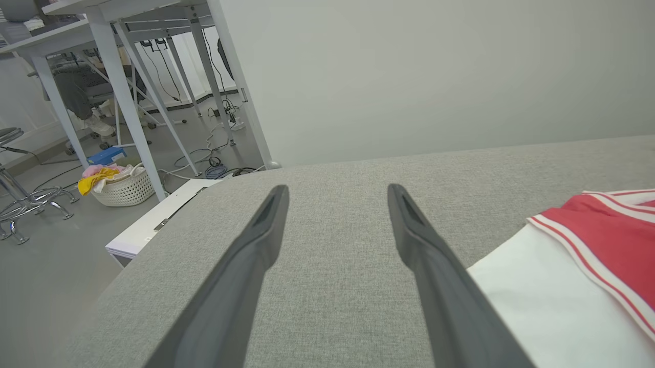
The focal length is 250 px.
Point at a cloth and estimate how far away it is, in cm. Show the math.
Pixel: (87, 182)
Edges: (79, 190), (110, 168)
Size in pixels = √((110 − 79)² + (190 − 168)²) = 38 px
Actual size ≈ 16.2 cm
Depth = focal length × actual size ÷ size in pixels = 250 × 16.2 ÷ 38 = 106.6 cm
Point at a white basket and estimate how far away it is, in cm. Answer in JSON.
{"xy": [124, 193], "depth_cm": 110.6}
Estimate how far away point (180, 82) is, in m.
2.542
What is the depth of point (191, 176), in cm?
133.4
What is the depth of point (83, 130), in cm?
219.6
